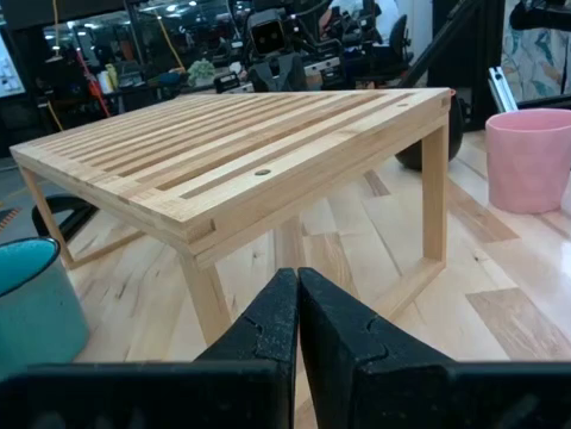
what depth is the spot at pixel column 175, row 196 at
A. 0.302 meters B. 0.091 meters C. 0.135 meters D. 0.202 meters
D. 0.202 meters
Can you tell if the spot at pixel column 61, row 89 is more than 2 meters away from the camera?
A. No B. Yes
B. Yes
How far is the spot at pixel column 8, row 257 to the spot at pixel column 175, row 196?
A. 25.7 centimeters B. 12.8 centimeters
A. 25.7 centimeters
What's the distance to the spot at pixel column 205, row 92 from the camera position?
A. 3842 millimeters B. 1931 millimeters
B. 1931 millimeters
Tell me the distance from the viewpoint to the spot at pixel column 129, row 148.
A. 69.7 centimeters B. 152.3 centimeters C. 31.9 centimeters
C. 31.9 centimeters
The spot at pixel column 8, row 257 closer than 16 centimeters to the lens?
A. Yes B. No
B. No
